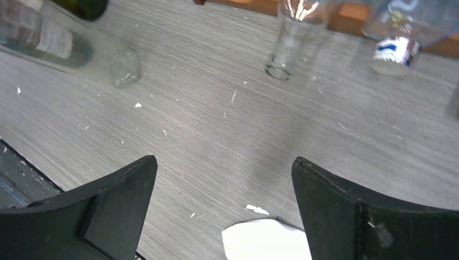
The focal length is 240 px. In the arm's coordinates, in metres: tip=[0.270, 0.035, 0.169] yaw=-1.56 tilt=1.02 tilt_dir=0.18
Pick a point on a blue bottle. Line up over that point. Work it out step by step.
Blue bottle: at (408, 24)
Where the gripper would land: (256, 161)
Error right in the picture ≈ 0.143 m
Error up in the picture ≈ 0.116 m
Picture right, in the arm's axes = (cos(yaw), sin(yaw)) = (cos(-1.56), sin(-1.56)) = (0.011, -1.000)
Picture up, in the arm's axes = (-sin(yaw), cos(yaw)) = (1.000, 0.011)
Move = error right × picture right + error up × picture up = 0.143 × (0.011, -1.000) + 0.116 × (1.000, 0.011) = (0.118, -0.142) m
Target = tip + move = (0.270, 0.035) + (0.118, -0.142) = (0.388, -0.107) m
Length of the move = √(0.118² + (-0.142)²) = 0.185 m
Already lined up (within 0.02 m)? 0.185 ≥ 0.02, so no
